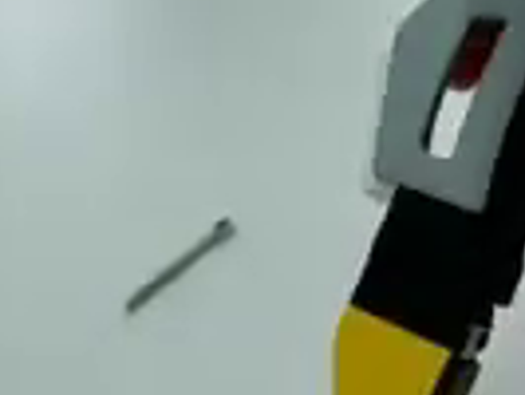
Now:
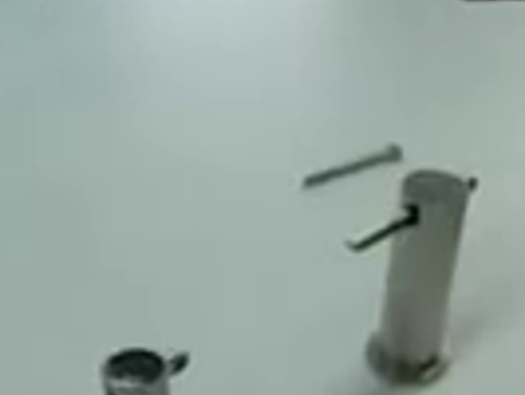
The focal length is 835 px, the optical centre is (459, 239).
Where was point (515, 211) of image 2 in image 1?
hidden
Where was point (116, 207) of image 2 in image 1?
out of view
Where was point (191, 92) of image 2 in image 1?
out of view
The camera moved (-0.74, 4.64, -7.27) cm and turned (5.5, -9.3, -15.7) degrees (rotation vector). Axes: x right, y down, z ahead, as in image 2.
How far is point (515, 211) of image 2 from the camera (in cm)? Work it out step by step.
Match in image 1: hidden, so can't triangulate
Estimated depth ≈ 34.9 cm
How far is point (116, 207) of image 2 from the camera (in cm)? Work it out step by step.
Match in image 1: out of view, so can't triangulate
Estimated depth ≈ 30.5 cm
